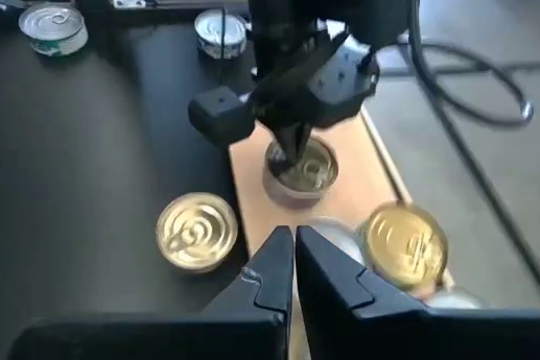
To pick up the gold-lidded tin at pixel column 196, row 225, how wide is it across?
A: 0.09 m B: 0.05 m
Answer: A
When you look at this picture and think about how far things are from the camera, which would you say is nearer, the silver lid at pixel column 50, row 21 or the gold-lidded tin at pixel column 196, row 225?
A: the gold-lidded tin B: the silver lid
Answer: A
